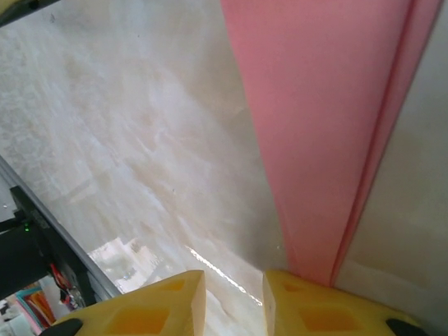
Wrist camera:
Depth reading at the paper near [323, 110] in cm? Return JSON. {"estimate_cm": 6.0}
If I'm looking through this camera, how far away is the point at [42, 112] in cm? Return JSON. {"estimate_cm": 20.1}
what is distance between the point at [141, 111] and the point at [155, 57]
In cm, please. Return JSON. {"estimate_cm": 2.3}
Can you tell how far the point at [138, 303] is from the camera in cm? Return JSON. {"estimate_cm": 7.1}
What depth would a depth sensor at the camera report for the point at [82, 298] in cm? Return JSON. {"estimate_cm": 29.7}
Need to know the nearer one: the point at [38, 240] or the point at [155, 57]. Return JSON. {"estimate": "point at [155, 57]"}
